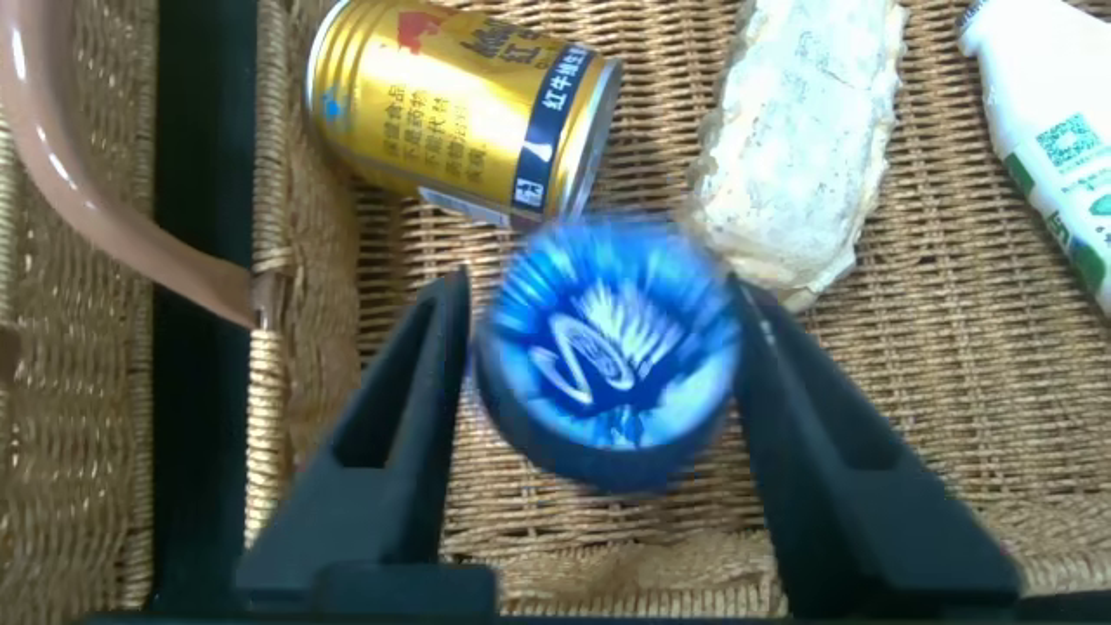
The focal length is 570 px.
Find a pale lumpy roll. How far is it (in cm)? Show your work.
Location: (788, 167)
Endpoints: (707, 117), (884, 167)
Apparent size = √((884 - 707)² + (167 - 117)²) = 184 px
True size ≈ 6.1 cm
Depth = focal length · true size / apparent size = 570 · 6.1 / 184 = 18.9 cm
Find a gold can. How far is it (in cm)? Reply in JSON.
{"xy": [460, 105], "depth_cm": 16.9}
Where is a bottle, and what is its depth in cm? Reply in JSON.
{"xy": [1038, 44], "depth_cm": 20.1}
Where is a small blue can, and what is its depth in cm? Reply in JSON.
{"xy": [608, 335], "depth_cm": 11.8}
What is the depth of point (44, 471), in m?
0.168
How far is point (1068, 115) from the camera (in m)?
0.192
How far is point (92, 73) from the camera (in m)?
0.215
